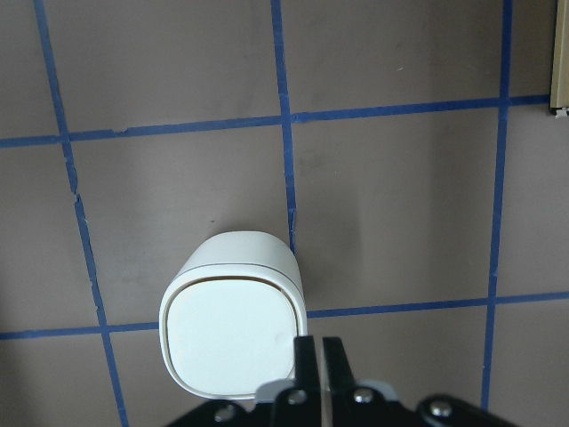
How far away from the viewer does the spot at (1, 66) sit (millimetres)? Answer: 425 millimetres
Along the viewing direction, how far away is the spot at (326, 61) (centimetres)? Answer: 43.1 centimetres
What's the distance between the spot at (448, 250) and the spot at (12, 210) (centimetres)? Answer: 50.8 centimetres
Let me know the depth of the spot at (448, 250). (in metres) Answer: 0.487 metres
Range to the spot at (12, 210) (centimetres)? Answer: 46.8 centimetres
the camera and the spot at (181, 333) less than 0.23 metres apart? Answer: No
